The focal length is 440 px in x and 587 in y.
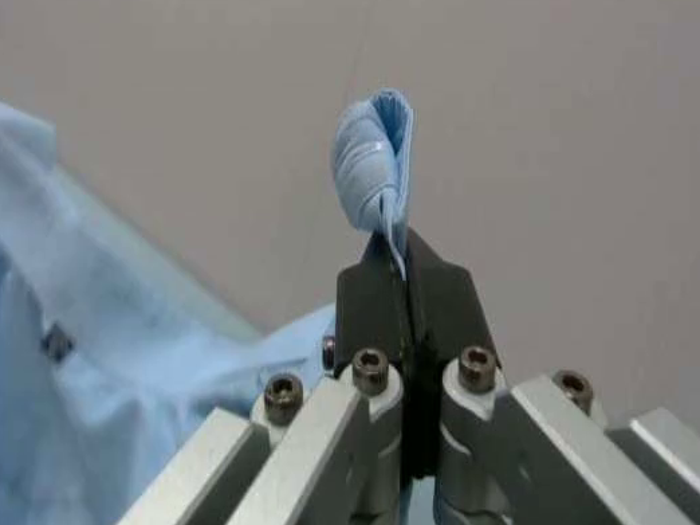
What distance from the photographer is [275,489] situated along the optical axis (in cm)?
6.4

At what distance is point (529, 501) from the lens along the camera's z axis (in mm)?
77

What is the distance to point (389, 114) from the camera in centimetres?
14.7

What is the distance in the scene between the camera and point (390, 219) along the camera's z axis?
12.9 centimetres
